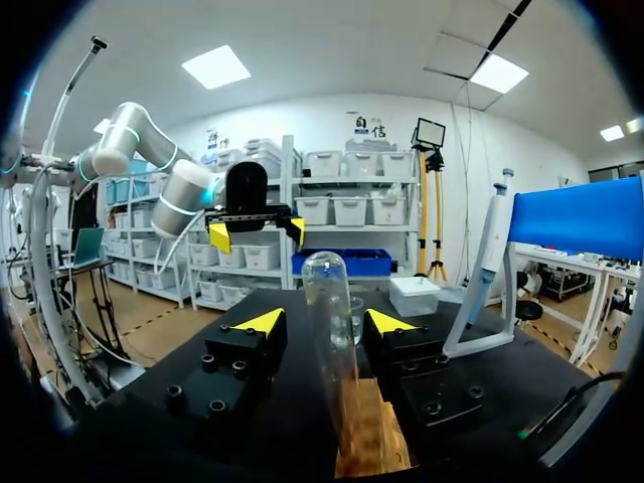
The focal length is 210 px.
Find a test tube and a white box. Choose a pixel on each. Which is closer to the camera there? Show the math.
Test tube: at (340, 361), depth ≈ 9.0 cm
White box: at (349, 208), depth ≈ 170.6 cm
Depths: 9.0 < 170.6
Closer: test tube
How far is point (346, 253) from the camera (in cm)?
218.2
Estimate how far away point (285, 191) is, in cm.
182.5
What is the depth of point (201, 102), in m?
2.117
